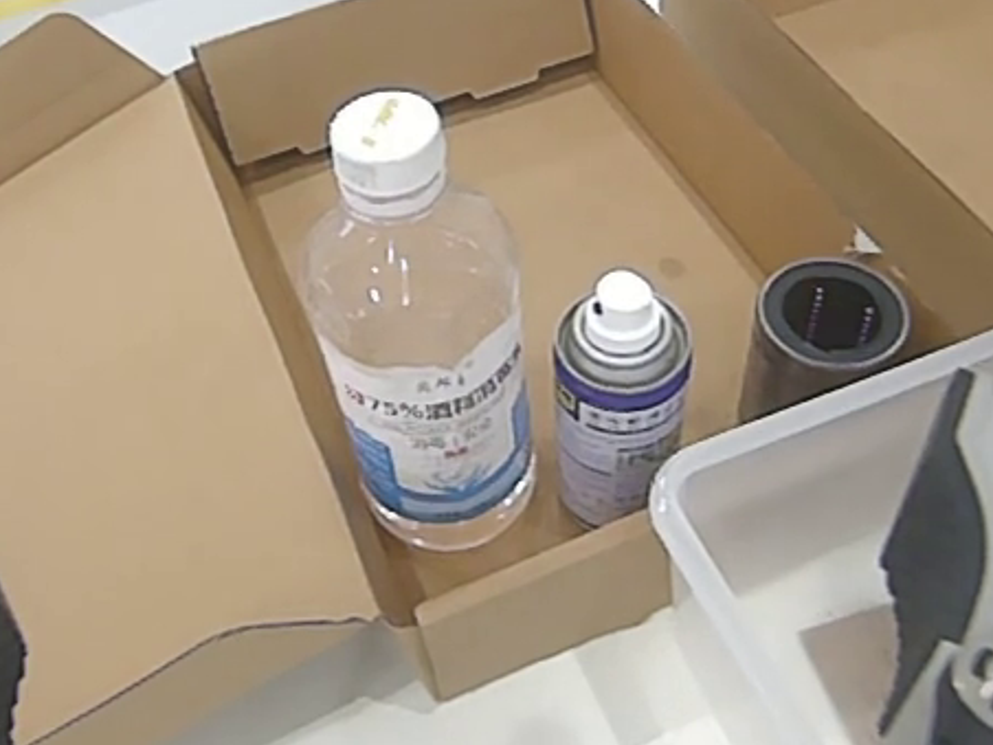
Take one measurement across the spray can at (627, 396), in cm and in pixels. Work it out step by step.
Physical size: about 4.2 cm
Opposite edges: (554, 396), (686, 396)
Size in pixels = 686 - 554 = 132 px
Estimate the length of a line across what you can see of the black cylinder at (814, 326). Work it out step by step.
Physical size: about 5.7 cm
Opposite edges: (748, 352), (901, 293)
Size in pixels = sqrt((901 - 748)^2 + (352 - 293)^2) = 164 px
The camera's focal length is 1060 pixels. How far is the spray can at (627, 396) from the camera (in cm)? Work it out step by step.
Distance = focal length * physical size / size in pixels = 1060 * 4.2 / 132 = 33.7 cm
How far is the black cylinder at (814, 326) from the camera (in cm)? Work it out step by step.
Distance = focal length * physical size / size in pixels = 1060 * 5.7 / 164 = 36.8 cm
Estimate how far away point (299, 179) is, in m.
0.54
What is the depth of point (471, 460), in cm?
35.2
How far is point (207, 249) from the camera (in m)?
0.43
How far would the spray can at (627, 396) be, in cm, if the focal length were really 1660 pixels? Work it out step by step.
Distance = focal length * physical size / size in pixels = 1660 * 4.2 / 132 = 52.8 cm
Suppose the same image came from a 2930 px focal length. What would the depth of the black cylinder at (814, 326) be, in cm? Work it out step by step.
Distance = focal length * physical size / size in pixels = 2930 * 5.7 / 164 = 101.8 cm
